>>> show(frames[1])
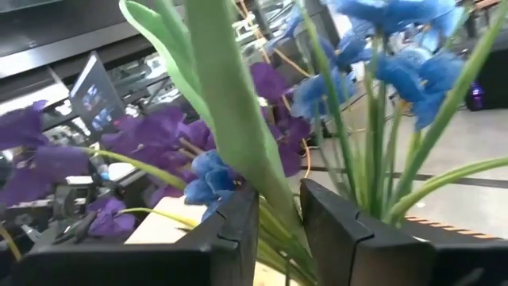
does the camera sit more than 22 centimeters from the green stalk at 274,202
no

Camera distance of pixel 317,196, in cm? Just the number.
8.5

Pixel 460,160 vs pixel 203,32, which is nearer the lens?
pixel 203,32

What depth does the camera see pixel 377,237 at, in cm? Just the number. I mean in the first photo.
5.9

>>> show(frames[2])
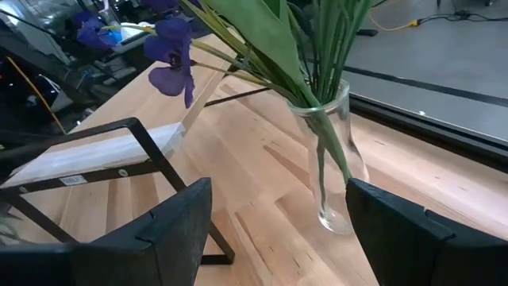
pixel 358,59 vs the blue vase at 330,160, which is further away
pixel 358,59

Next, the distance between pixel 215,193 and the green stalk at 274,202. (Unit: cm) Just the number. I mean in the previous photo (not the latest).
2.3

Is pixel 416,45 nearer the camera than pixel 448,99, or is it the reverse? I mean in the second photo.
pixel 448,99

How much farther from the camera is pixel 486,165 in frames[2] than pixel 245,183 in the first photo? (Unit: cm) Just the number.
15.4

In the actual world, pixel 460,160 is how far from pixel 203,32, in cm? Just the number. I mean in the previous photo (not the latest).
214.6

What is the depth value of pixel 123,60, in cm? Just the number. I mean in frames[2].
109.5

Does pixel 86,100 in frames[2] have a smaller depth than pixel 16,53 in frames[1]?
yes

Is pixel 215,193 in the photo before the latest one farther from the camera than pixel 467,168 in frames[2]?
no

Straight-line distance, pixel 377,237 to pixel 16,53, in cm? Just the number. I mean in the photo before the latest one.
360.0

